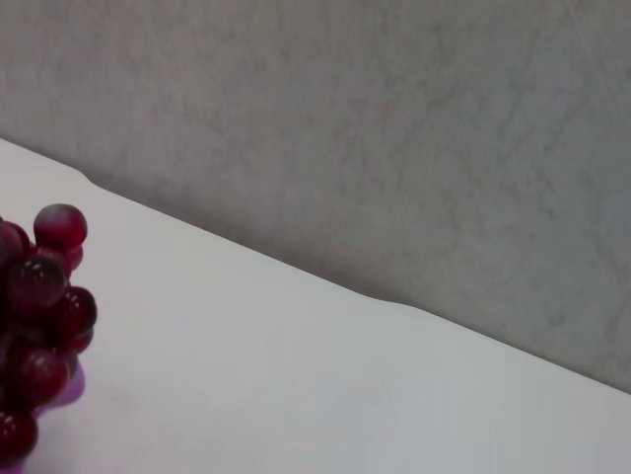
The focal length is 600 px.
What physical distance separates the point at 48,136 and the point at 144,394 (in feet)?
1.542

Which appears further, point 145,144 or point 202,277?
point 145,144

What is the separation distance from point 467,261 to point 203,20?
0.346 metres

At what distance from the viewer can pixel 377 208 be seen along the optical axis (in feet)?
1.871

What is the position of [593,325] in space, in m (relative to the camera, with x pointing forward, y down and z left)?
(0.528, 0.076, -0.237)

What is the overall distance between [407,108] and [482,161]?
0.268 ft

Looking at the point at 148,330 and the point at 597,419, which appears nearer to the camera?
the point at 148,330

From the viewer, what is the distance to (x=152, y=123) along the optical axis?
0.640m

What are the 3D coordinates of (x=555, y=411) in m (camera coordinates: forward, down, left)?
(0.459, 0.132, -0.178)

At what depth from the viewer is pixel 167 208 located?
658 millimetres

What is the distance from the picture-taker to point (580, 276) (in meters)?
0.521

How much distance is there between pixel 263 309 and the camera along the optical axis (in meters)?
0.480

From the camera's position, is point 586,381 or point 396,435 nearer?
point 396,435

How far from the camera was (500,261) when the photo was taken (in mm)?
542

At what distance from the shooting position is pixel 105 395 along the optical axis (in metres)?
0.327

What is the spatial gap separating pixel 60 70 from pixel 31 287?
1.797 ft

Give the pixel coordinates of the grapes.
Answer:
[39, 297]

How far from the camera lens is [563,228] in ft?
1.694
